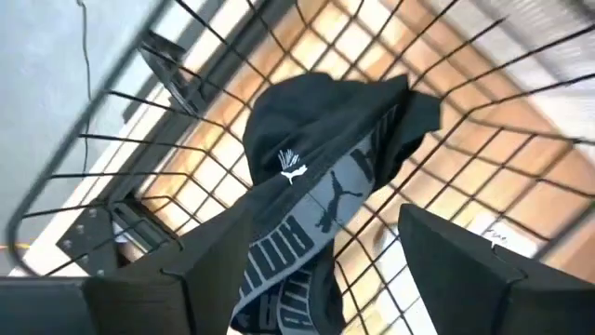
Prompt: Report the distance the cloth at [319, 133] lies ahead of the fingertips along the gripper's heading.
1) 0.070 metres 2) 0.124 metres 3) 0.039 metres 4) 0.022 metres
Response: 2

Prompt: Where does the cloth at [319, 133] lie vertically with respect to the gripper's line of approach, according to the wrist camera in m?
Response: Up: 0.004 metres.

